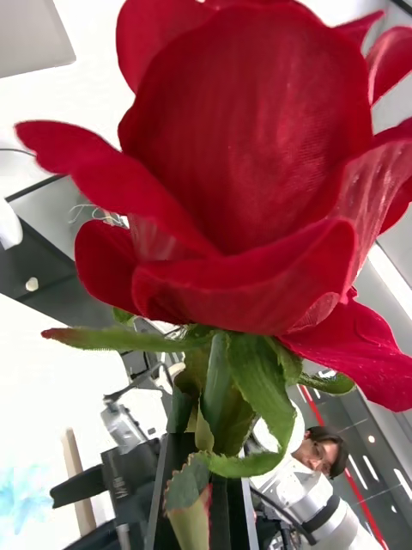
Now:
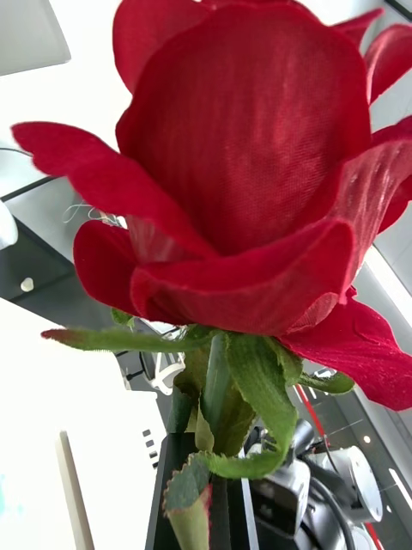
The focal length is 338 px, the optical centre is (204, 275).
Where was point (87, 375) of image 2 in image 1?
[92, 374]
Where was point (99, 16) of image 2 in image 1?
[103, 17]
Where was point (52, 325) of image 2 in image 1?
[55, 324]
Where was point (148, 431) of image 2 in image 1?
[153, 430]
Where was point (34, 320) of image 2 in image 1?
[40, 318]
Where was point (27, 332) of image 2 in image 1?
[34, 330]
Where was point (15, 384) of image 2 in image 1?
[21, 382]
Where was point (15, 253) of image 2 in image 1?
[20, 253]
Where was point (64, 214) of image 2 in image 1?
[69, 214]
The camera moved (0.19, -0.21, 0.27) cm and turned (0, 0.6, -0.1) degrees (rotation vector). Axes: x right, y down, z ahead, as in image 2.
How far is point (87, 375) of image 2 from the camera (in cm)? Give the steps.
Same point in image 1: (92, 374)
Lens distortion: small
With the camera's turn undone = (92, 374) rotated by (0, -0.6, 0.1) degrees = (88, 374)
Disparity in x = 88 - 87 = 1 px, too small to triangulate
Depth ≈ 79.5 cm
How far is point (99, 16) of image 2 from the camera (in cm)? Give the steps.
Same point in image 1: (103, 17)
Lens distortion: too large to triangulate
Depth ≈ 155.3 cm
